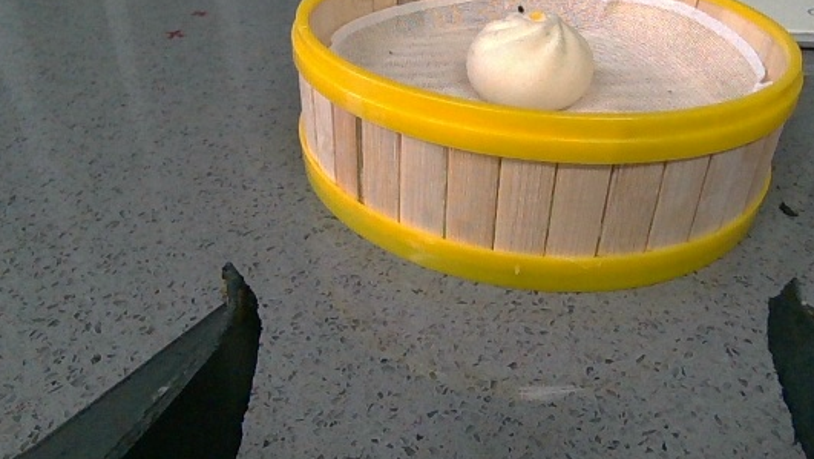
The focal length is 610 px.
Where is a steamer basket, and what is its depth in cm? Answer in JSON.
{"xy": [475, 189], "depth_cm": 19.9}
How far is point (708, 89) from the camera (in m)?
0.30
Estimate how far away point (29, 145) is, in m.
0.28
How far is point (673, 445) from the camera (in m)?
0.16
